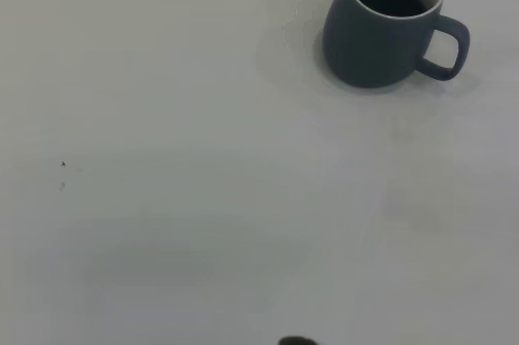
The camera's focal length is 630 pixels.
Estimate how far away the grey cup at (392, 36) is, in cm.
53.2
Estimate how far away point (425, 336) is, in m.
0.49
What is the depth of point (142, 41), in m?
0.61
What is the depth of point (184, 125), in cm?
56.6
